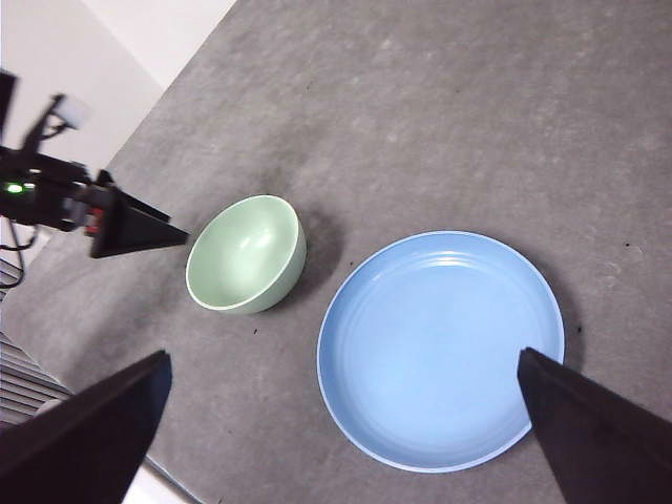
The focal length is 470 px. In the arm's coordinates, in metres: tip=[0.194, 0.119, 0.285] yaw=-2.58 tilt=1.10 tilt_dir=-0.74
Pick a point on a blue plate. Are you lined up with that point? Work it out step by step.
Blue plate: pixel (427, 326)
Going straight down, the gripper lands: below the image
Error right in the image ≈ -0.049 m
Error up in the image ≈ 0.148 m
Image right, in the arm's axes = (cos(yaw), sin(yaw)) = (cos(-2.58), sin(-2.58)) = (-0.846, -0.533)
Image up, in the arm's axes = (-sin(yaw), cos(yaw)) = (0.533, -0.846)
Move = error right * image right + error up * image up = -0.049 * (-0.846, -0.533) + 0.148 * (0.533, -0.846) = (0.120, -0.099) m
New position = tip + move = (0.194, 0.119) + (0.120, -0.099) = (0.314, 0.020) m
Length of the move = sqrt(0.120^2 + (-0.099)^2) = 0.156 m
Lined up (within 0.02 m)? 0.156 >= 0.02, so no
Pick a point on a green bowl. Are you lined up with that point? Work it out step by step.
Green bowl: pixel (246, 261)
Going straight down, the gripper lands: below the image
Error right in the image ≈ -0.246 m
Error up in the image ≈ 0.267 m
Image right, in the arm's axes = (cos(yaw), sin(yaw)) = (cos(-2.58), sin(-2.58)) = (-0.846, -0.533)
Image up, in the arm's axes = (-sin(yaw), cos(yaw)) = (0.533, -0.846)
Move = error right * image right + error up * image up = -0.246 * (-0.846, -0.533) + 0.267 * (0.533, -0.846) = (0.350, -0.095) m
New position = tip + move = (0.194, 0.119) + (0.350, -0.095) = (0.544, 0.024) m
Length of the move = sqrt(0.350^2 + (-0.095)^2) = 0.363 m
Lined up (within 0.02 m)? 0.363 >= 0.02, so no
